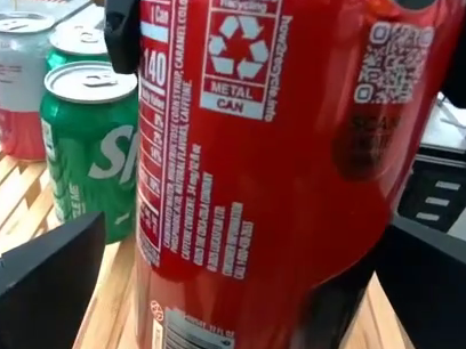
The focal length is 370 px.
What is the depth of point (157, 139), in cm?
7.7
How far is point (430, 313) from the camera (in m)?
0.081
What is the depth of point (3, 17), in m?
0.304
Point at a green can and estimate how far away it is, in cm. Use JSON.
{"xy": [89, 108], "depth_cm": 20.9}
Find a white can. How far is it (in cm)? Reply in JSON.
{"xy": [15, 31], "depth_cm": 28.0}
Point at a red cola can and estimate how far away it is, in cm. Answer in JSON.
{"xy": [297, 45], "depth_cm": 5.8}
